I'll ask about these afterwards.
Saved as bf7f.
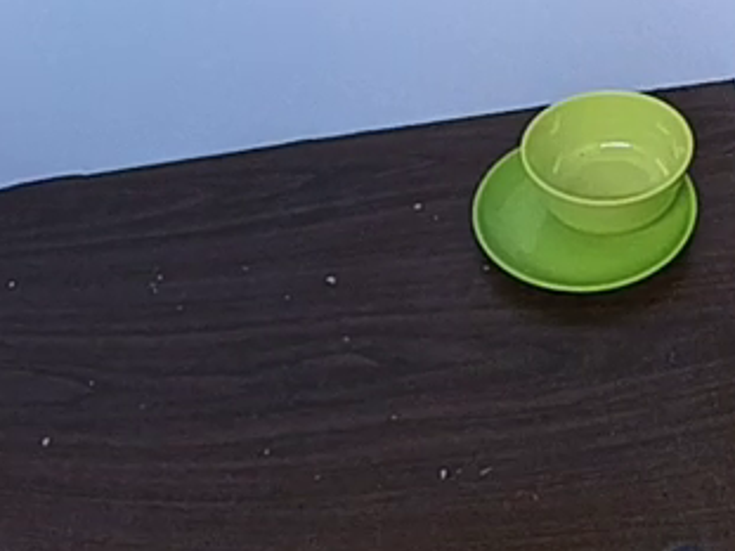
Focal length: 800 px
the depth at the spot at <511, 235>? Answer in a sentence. The camera sees the spot at <511, 235> at a depth of 0.530 m.
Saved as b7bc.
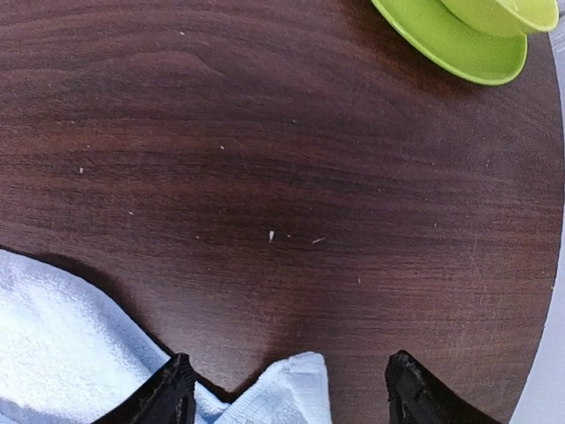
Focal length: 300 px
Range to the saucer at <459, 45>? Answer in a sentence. The estimated depth of the saucer at <459, 45> from the camera is 0.157 m.
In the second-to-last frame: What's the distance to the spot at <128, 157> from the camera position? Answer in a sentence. In camera coordinates, the spot at <128, 157> has a depth of 0.695 m.
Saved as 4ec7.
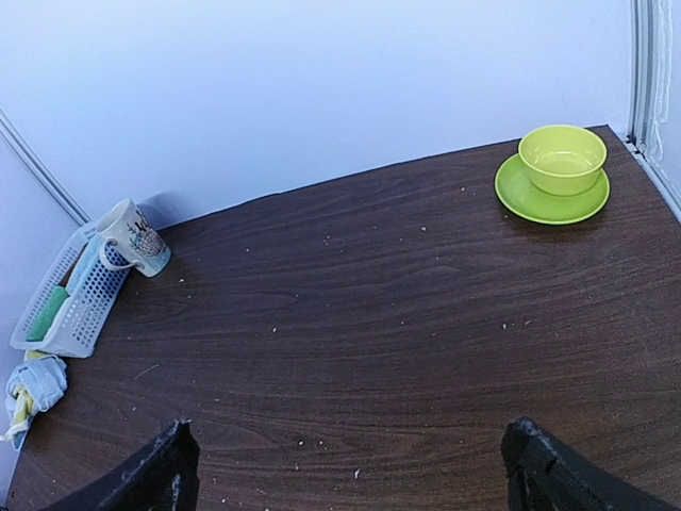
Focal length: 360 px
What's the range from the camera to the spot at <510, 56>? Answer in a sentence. The z-distance from the camera to the spot at <510, 56> is 0.412 m.
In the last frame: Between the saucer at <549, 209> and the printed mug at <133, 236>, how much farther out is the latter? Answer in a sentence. From the viewpoint, the printed mug at <133, 236> is farther than the saucer at <549, 209> by approximately 0.183 m.
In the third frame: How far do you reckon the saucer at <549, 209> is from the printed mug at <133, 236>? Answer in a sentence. The distance separating the saucer at <549, 209> and the printed mug at <133, 236> is roughly 0.652 m.
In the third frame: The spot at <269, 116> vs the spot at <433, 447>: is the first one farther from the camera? yep
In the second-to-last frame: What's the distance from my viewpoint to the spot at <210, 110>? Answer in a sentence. From where the picture was taken, the spot at <210, 110> is about 0.141 m away.
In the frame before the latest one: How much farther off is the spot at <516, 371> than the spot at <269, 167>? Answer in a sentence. The offset in depth of the spot at <516, 371> relative to the spot at <269, 167> is 0.034 m.
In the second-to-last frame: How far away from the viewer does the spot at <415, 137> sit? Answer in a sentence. The photo places the spot at <415, 137> at a depth of 0.158 m.
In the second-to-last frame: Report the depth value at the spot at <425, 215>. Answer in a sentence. The photo places the spot at <425, 215> at a depth of 0.160 m.
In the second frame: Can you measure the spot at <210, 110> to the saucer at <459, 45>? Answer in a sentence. As the crow flies, the spot at <210, 110> to the saucer at <459, 45> is 0.167 m.
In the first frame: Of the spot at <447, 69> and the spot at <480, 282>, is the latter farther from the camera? nope
